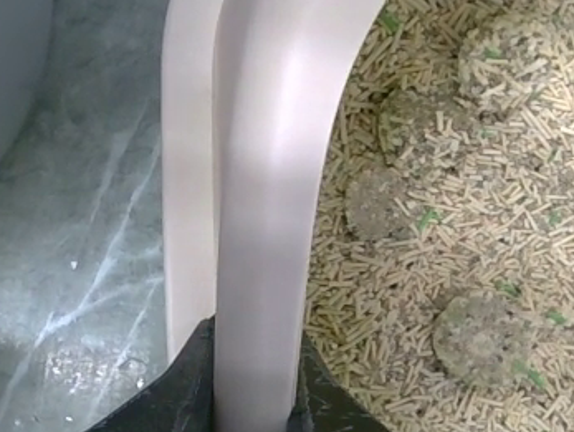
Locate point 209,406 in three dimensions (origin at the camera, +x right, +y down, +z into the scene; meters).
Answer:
(-0.012, 0.029, 0.096)

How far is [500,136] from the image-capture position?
23.6 cm

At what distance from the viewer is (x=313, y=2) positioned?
8.7 centimetres

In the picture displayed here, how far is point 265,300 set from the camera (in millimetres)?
94

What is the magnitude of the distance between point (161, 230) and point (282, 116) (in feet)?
0.517

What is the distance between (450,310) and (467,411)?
0.038 meters

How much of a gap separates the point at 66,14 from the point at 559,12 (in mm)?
177

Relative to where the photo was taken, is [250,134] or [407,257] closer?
[250,134]

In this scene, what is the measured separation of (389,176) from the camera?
234 millimetres

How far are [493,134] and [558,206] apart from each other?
35 mm

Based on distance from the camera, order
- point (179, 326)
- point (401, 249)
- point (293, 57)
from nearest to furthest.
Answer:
point (293, 57) → point (179, 326) → point (401, 249)

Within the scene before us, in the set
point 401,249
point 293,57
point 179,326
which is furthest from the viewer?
point 401,249

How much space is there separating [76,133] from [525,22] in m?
0.166

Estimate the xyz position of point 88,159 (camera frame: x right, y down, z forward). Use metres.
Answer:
(-0.072, -0.020, 0.236)

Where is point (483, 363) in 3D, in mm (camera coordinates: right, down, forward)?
(72, 54, 232)

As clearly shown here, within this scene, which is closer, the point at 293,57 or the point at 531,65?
the point at 293,57

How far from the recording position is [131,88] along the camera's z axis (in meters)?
0.237

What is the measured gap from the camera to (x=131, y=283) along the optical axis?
238 mm

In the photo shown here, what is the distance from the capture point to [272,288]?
0.093 m

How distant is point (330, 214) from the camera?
23.1 centimetres

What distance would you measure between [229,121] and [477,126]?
0.164 meters

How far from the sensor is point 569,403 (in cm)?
23.6

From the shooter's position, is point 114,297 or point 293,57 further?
point 114,297
